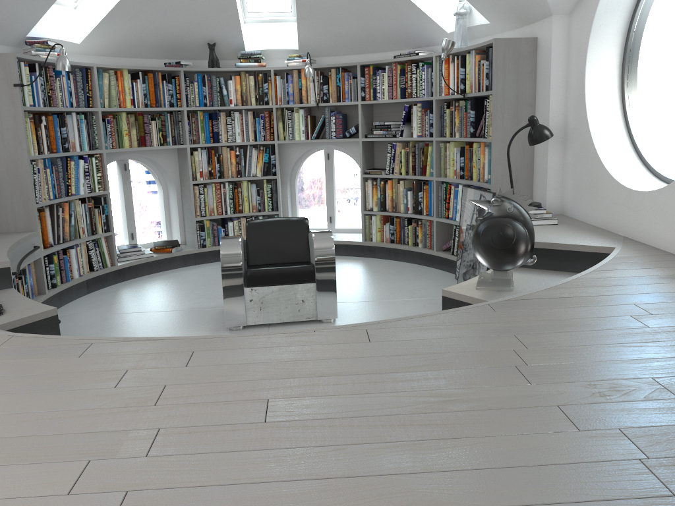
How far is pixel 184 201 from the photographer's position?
20.9ft

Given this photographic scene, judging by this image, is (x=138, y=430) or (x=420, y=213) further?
(x=420, y=213)

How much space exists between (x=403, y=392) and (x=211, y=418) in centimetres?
53

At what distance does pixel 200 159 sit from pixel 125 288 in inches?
62.3

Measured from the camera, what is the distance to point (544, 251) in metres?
3.58

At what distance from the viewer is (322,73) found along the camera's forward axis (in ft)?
20.6

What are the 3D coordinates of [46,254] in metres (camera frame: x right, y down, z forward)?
(-2.36, 0.16, 4.75)

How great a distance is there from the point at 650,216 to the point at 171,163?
4.72m

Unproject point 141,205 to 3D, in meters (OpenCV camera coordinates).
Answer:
(-8.28, -1.25, 24.66)

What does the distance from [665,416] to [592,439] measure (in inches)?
9.8

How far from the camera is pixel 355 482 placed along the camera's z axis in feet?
4.13

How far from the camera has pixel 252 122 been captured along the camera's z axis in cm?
633

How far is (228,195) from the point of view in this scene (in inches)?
251

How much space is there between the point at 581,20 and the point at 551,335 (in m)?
2.92

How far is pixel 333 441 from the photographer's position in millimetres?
1426

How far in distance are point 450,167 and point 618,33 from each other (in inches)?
74.2

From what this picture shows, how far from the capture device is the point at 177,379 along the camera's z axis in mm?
1809

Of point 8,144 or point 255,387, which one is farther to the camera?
point 8,144

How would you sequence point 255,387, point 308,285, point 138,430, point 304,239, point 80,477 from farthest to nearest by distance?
point 304,239 > point 308,285 > point 255,387 > point 138,430 > point 80,477

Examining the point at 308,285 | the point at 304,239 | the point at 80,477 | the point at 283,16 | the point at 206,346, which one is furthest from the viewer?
the point at 283,16

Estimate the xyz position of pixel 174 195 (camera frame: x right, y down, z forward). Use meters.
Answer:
(-1.80, -0.44, 6.44)

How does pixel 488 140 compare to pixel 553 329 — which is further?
pixel 488 140

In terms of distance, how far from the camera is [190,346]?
207 cm
